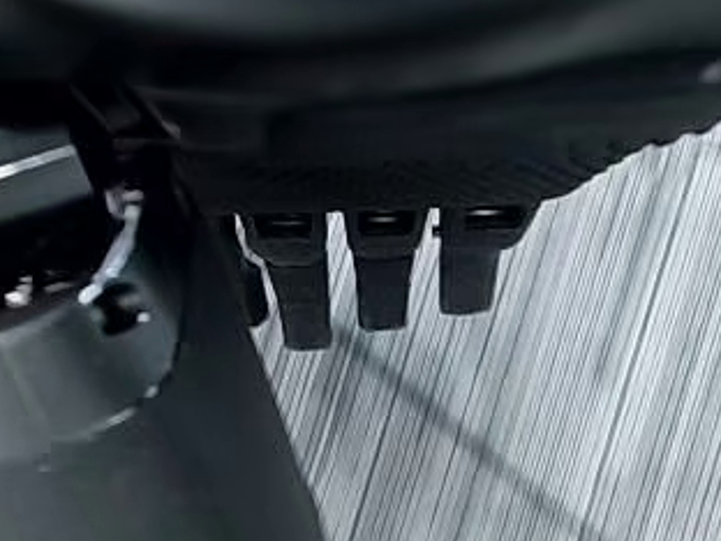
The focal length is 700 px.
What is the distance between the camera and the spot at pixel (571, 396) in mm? 574 mm
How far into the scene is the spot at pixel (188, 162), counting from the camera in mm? 65 mm
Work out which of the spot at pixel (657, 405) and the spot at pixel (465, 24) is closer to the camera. the spot at pixel (465, 24)
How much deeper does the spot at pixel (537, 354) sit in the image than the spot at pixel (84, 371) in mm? 533 mm
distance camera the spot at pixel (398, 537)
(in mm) 548 mm
